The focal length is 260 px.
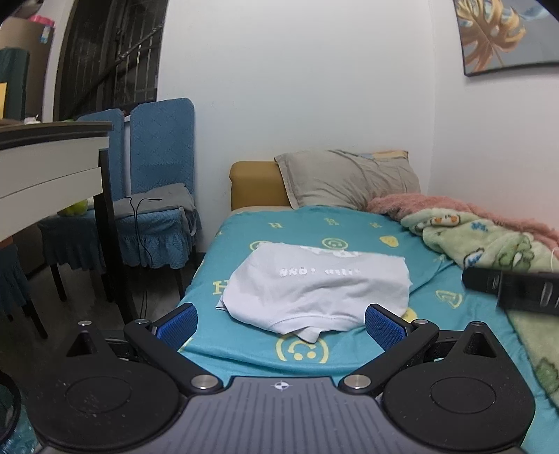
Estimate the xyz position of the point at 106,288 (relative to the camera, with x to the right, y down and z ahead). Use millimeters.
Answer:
(-839, 215, 1013)

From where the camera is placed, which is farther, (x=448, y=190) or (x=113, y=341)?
(x=448, y=190)

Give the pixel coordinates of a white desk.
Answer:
(48, 167)

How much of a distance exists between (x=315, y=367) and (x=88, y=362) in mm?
308

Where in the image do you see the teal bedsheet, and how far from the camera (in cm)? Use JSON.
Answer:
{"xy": [349, 229], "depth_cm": 85.7}

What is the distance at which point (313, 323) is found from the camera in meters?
0.37

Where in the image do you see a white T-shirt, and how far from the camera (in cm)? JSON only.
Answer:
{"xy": [316, 289], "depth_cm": 40.5}

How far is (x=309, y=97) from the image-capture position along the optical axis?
1152mm

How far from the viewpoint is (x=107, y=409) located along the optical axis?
0.132 feet

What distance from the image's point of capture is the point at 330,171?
1080 mm

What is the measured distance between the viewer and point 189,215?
102.7 cm

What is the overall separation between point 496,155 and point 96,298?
196.0 cm

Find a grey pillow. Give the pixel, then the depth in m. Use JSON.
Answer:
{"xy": [349, 177], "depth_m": 1.082}

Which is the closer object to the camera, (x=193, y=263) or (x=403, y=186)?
(x=403, y=186)

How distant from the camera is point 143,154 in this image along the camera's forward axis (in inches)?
44.87

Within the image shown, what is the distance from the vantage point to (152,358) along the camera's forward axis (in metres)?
0.07

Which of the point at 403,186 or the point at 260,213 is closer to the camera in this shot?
the point at 260,213

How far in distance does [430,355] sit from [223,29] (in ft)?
4.94

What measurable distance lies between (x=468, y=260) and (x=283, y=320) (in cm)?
56.9

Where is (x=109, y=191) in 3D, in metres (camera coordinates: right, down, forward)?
(-0.494, -0.146, 0.610)

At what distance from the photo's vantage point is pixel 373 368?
66 millimetres
